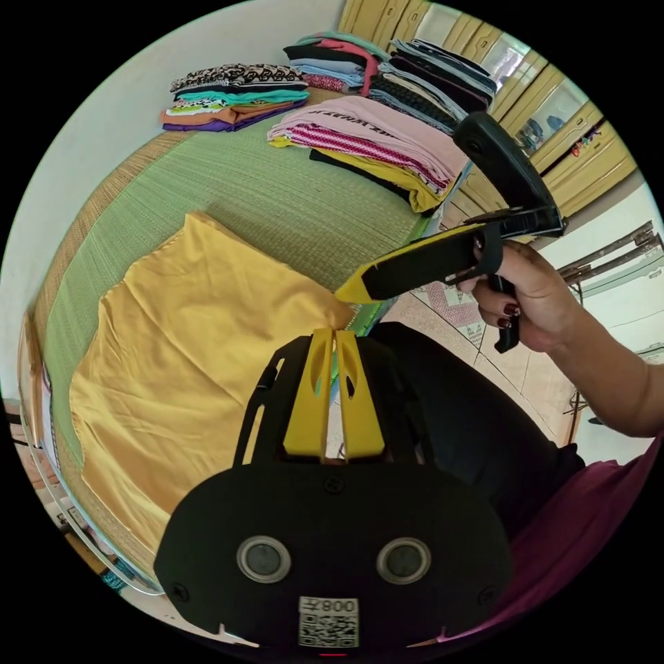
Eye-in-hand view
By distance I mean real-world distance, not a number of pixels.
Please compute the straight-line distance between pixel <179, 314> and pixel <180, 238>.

My estimate is 12.2 centimeters.

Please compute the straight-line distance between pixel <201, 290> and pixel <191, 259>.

My estimate is 5.3 centimeters.

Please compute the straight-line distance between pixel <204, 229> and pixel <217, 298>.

My estimate is 10.9 centimeters.

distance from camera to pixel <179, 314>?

That's 18.9 centimeters.

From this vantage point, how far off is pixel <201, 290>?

Close to 19.7 centimeters.

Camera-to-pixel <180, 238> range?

20.6 centimeters or so.

